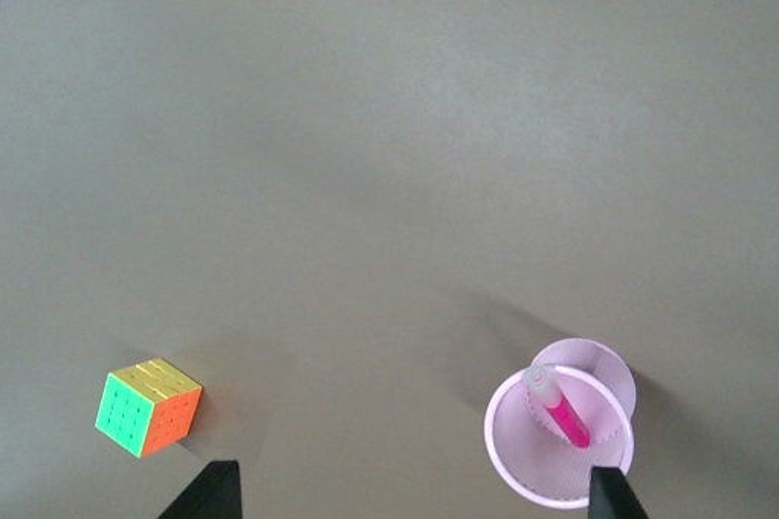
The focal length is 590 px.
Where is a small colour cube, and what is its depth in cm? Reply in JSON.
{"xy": [150, 408], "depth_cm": 52.0}
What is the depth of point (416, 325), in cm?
48.4
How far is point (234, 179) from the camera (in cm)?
53.3
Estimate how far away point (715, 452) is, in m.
0.413
